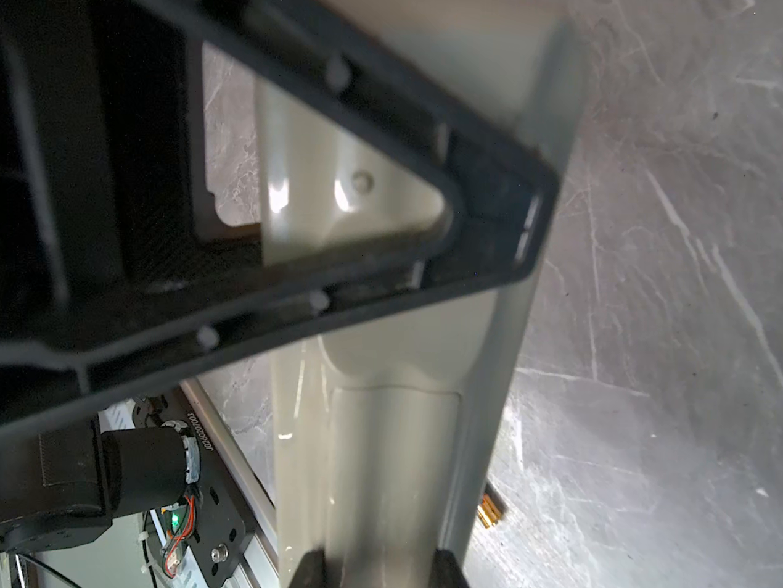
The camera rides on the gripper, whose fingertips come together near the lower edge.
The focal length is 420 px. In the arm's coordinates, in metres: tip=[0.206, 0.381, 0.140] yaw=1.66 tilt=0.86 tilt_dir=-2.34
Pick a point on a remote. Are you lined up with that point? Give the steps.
Remote: pixel (393, 437)
Where the gripper would land if lowered vertically: (382, 571)
Offset right in the image ≈ 0.015 m
Offset up in the image ≈ 0.029 m
Image right, in the arm's axes = (cos(yaw), sin(yaw)) = (cos(1.66), sin(1.66)) = (-0.089, 0.996)
Image up, in the arm's axes = (-sin(yaw), cos(yaw)) = (-0.996, -0.089)
Move = offset right · image right + offset up · image up = 0.015 · (-0.089, 0.996) + 0.029 · (-0.996, -0.089) = (-0.030, 0.012) m
Target = tip + move = (0.206, 0.381) + (-0.030, 0.012) = (0.176, 0.393) m
Distance to move = √((-0.030)² + 0.012²) = 0.032 m
Lined up (within 0.02 m)? 0.032 ≥ 0.02, so no
